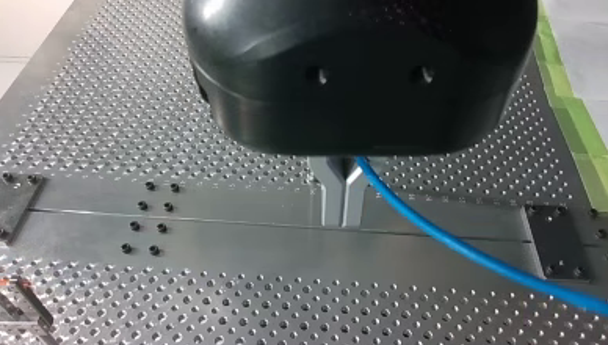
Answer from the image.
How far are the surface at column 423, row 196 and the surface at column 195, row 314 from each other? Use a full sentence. The distance separating the surface at column 423, row 196 and the surface at column 195, row 314 is roughly 0.296 metres.
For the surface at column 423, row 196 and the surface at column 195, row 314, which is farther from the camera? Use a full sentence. Between the surface at column 423, row 196 and the surface at column 195, row 314, the more distant from the lens is the surface at column 423, row 196.
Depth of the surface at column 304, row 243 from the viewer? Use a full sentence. The camera sees the surface at column 304, row 243 at a depth of 0.526 metres.
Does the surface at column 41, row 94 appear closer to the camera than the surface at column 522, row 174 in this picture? no
